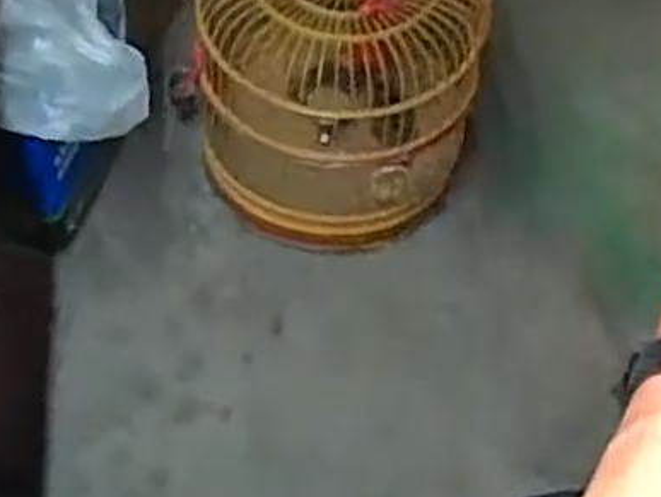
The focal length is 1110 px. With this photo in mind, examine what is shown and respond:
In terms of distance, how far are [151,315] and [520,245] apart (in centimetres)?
56.0

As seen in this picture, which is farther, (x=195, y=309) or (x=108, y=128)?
(x=195, y=309)

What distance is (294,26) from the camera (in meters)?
1.244

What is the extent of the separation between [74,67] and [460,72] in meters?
0.458

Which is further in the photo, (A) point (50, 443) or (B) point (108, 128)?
(A) point (50, 443)

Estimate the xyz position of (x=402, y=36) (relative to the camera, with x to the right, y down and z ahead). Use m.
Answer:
(0.081, -0.240, 1.249)

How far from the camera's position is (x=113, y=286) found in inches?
56.16

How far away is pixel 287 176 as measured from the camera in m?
1.332

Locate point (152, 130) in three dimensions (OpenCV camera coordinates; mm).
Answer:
(-233, -155, 1442)

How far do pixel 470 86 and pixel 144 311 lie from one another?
19.70 inches

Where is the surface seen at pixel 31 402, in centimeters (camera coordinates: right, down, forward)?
(-36.9, 18.8, 137.5)

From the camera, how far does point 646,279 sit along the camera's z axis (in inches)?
67.18

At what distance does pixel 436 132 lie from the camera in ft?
4.366

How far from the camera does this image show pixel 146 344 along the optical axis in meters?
1.427

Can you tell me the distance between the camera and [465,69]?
128.9 cm

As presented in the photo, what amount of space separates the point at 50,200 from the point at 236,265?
0.270 meters

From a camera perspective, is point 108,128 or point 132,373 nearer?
point 108,128

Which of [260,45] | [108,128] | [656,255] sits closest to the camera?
[108,128]

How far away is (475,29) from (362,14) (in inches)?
5.26

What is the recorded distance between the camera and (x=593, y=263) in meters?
1.697

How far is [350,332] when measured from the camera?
1.459 m

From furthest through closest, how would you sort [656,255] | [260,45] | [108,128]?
[656,255]
[260,45]
[108,128]

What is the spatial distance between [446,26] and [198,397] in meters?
0.548
